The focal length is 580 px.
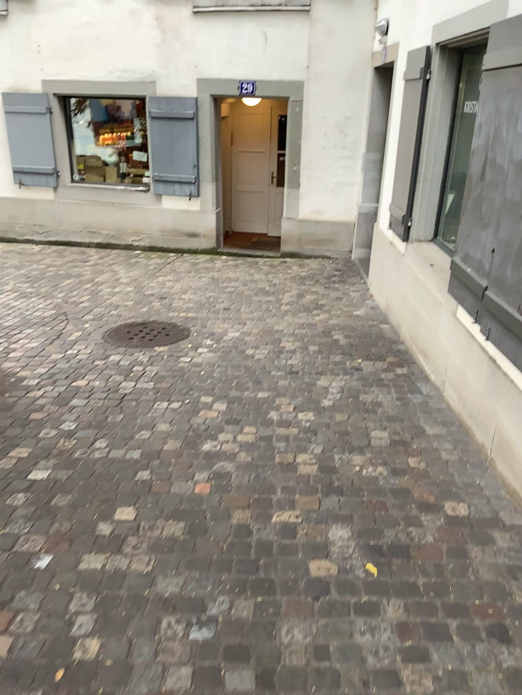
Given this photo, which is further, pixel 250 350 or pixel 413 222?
pixel 413 222

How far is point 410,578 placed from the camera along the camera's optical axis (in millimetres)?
2092

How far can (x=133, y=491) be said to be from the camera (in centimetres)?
266

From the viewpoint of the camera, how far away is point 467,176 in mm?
3080

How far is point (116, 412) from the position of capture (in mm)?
3453

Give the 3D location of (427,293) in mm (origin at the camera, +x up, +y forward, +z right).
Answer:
(324, 4012, 1158)

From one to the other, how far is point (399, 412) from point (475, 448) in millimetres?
517

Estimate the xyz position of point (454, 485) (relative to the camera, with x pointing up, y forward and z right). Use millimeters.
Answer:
(-674, 2664, 894)

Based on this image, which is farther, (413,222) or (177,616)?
(413,222)

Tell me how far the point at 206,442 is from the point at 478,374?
1486mm

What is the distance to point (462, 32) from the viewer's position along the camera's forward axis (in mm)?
3490

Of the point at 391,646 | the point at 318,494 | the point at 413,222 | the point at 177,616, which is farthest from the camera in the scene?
the point at 413,222

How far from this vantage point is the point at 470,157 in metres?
3.06

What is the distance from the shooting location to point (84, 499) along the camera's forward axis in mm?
2602

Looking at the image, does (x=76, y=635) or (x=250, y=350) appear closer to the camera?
(x=76, y=635)

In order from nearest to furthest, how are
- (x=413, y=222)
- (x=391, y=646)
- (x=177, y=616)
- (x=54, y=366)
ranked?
1. (x=391, y=646)
2. (x=177, y=616)
3. (x=54, y=366)
4. (x=413, y=222)

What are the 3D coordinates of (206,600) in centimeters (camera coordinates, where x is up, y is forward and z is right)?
(-91, 202, -19)

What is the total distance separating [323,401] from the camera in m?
3.56

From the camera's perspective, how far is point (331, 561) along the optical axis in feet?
7.18

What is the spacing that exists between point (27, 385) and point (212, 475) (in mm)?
1739

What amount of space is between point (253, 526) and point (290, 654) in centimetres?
66

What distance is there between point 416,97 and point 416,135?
0.30m

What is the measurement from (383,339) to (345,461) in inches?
78.6
